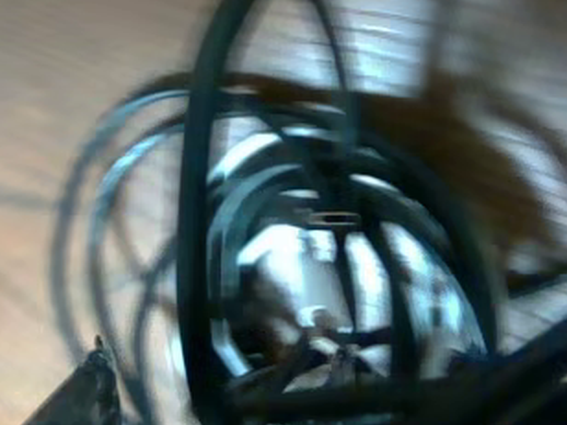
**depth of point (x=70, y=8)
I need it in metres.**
Point (x=70, y=8) sits 0.18 m from the camera.

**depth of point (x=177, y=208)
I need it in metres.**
Point (x=177, y=208) sits 0.19 m from the camera.

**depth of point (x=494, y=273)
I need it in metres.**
Point (x=494, y=273) sits 0.16 m from the camera.

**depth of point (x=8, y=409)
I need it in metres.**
Point (x=8, y=409) sits 0.30 m from the camera.

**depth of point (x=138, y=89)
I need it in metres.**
Point (x=138, y=89) sits 0.18 m from the camera.

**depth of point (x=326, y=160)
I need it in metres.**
Point (x=326, y=160) sits 0.16 m from the camera.

